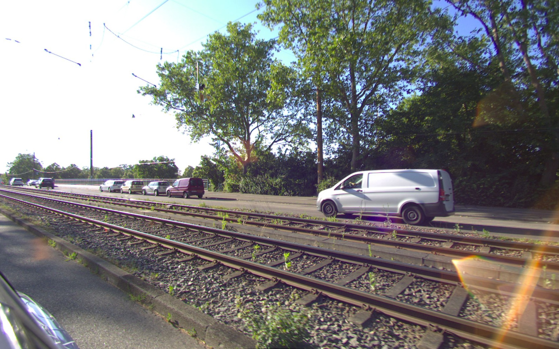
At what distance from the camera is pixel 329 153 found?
28.2m

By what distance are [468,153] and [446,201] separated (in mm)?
9788

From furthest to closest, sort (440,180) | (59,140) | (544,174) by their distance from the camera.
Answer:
(59,140), (544,174), (440,180)

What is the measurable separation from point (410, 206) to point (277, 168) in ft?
59.3

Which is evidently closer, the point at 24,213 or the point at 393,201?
the point at 393,201

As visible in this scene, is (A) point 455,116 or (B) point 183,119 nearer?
(A) point 455,116

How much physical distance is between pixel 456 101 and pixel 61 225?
20.4m

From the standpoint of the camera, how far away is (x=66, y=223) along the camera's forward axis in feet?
31.6

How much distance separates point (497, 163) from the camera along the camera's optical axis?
19263 mm

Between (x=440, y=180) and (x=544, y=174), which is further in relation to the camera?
(x=544, y=174)

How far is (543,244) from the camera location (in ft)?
21.0

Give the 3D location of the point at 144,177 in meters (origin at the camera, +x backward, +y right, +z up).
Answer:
(-50.97, -22.95, -0.65)

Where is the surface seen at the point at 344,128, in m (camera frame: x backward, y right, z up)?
(-23.97, 5.74, 3.66)

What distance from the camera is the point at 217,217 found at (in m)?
11.1

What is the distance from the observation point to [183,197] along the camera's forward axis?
81.6ft

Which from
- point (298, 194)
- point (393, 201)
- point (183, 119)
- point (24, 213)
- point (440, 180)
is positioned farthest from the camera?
point (183, 119)

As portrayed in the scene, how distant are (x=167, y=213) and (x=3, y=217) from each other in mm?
6215

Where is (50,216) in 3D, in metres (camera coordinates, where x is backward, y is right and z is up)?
(-11.15, -8.61, -1.61)

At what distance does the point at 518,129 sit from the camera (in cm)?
1584

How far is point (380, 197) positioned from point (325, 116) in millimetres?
16019

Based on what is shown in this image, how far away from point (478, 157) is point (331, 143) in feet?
44.3

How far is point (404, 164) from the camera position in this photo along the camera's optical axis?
2072 centimetres

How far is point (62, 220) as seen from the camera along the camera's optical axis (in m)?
10.3
